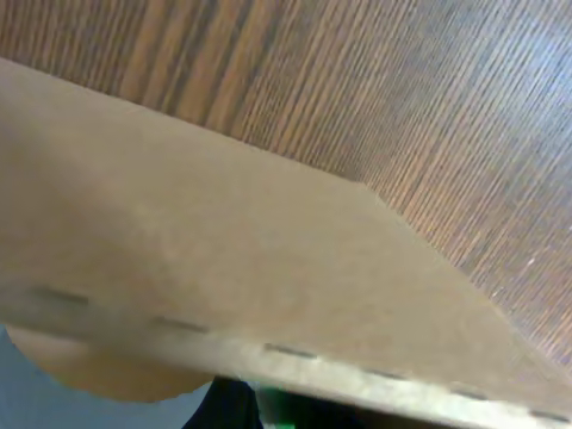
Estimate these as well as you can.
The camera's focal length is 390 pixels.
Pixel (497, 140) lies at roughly 5.5 inches from the camera.
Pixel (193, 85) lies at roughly 4.7 inches from the camera.
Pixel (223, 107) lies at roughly 4.9 inches from the camera.
